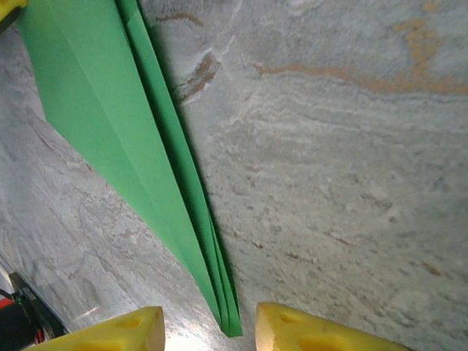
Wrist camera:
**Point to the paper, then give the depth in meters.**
column 128, row 157, 0.117 m

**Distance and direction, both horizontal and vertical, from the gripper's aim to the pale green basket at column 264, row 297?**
I can't see the pale green basket here.

